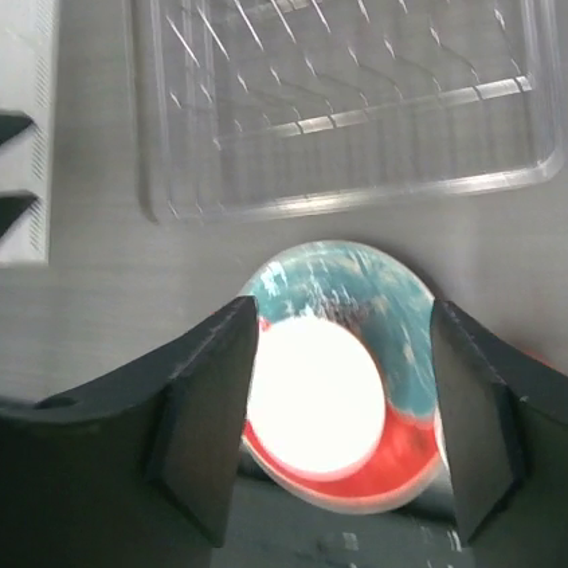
Along where the gripper points, the separation between its tips and the dish rack at (341, 69) is 332 mm.
